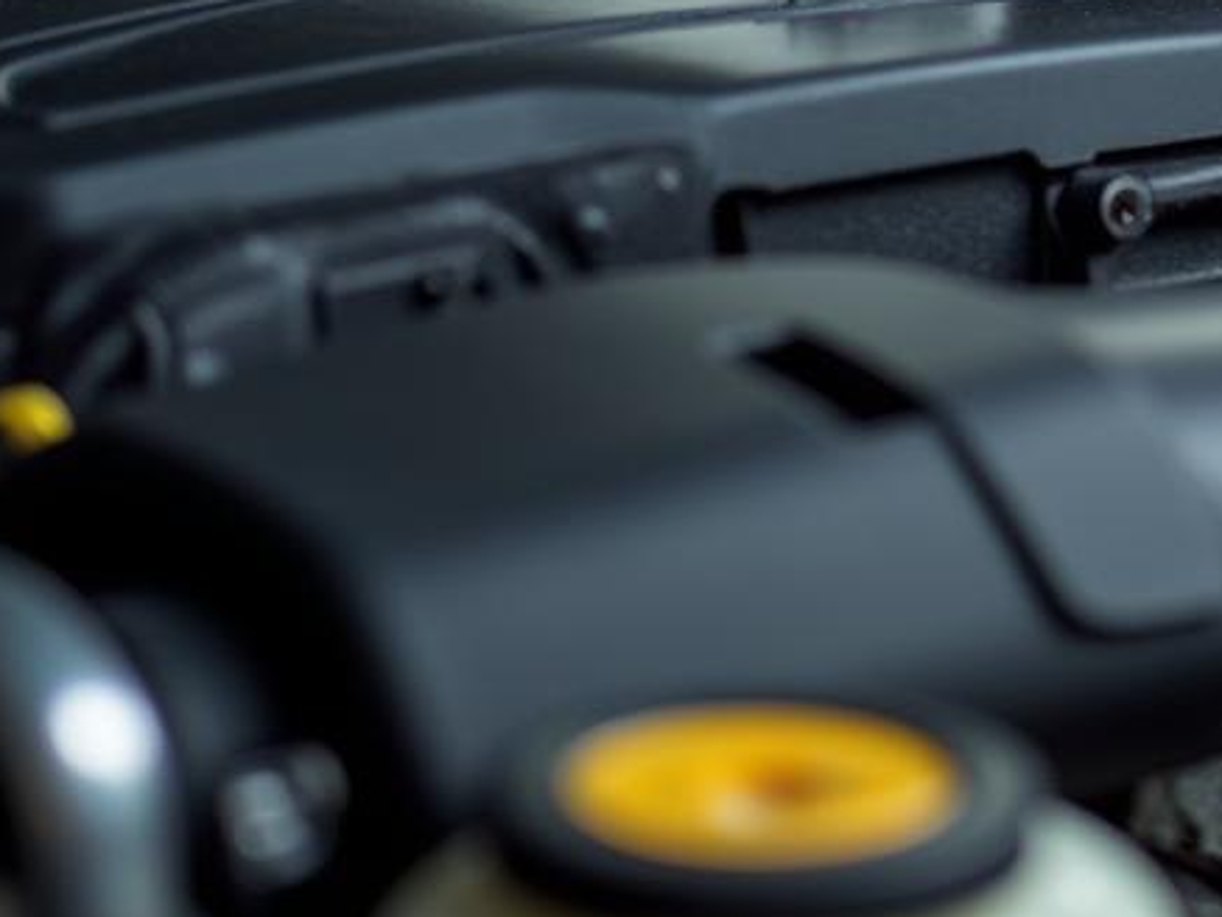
**Farther one, the yellow reservoir cap @ (759, 786) or the surface at (9, 311)?**
That would be the surface at (9, 311).

**Could you estimate how far the air intake hose @ (1002, 504) is from the camera? Round it.**
Around 41 inches.

**What distance separates the surface at (9, 311) from the yellow reservoir cap @ (759, 786)? Round it.**
It's about 10 inches.

**How far from the camera would you say the surface at (611, 82) is? Round it.**
The camera is 48 inches from the surface at (611, 82).

**What distance separates the surface at (1170, 521) from the camera? Round it.**
The depth is 42 inches.

**Depth estimate for the surface at (454, 745), please. Round it.**
I'd say 39 inches.

